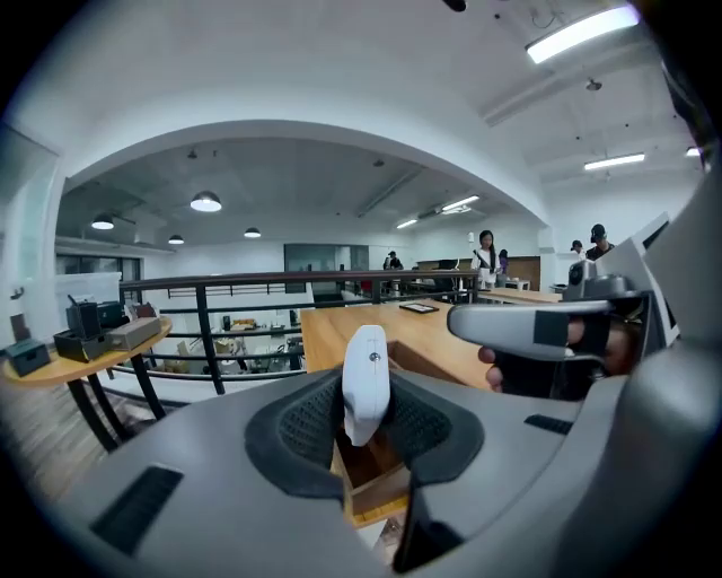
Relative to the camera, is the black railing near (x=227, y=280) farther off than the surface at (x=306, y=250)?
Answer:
no
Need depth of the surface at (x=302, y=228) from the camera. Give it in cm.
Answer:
The surface at (x=302, y=228) is at a depth of 699.1 centimeters.
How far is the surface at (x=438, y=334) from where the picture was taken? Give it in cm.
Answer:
The surface at (x=438, y=334) is at a depth of 70.1 centimeters.
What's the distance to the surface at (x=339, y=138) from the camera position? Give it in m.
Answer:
Relative to the camera, the surface at (x=339, y=138) sits at a depth of 1.400 meters.
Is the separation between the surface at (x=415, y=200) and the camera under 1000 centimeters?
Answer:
yes
